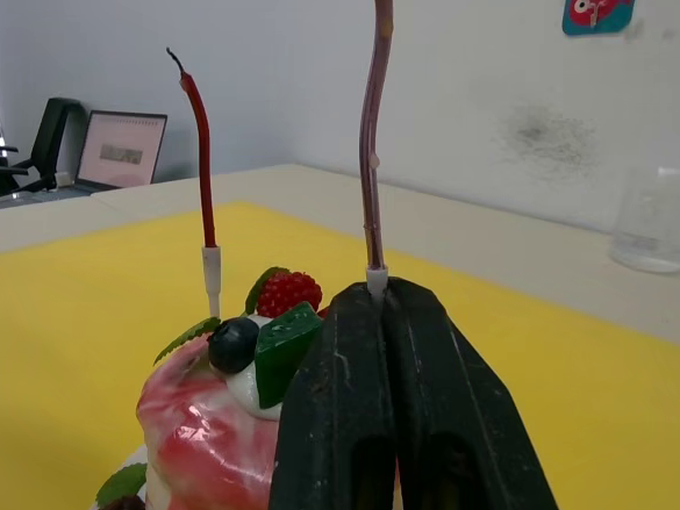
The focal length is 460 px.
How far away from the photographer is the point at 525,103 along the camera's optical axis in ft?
2.06

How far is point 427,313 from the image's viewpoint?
7.8cm

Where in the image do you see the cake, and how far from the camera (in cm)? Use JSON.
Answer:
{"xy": [217, 429], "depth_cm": 11.7}

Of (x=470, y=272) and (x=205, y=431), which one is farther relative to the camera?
(x=470, y=272)

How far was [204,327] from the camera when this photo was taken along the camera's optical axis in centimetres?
14.2

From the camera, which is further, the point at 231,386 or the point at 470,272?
the point at 470,272

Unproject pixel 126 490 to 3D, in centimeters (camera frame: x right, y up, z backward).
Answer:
(-7.3, -8.0, -15.5)

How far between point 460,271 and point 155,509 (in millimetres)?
317

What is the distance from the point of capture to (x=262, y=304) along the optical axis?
0.14m

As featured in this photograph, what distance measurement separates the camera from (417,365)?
6.6 cm

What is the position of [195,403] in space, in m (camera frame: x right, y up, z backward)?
(-0.039, -0.040, -0.123)

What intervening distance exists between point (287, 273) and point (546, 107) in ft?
1.93

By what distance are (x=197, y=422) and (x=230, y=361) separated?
0.02 meters

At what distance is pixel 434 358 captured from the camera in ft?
0.22

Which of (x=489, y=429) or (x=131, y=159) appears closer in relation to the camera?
(x=489, y=429)

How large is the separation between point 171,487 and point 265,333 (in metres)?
0.05

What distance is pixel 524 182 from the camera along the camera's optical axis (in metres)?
0.65

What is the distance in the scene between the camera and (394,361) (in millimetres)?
72
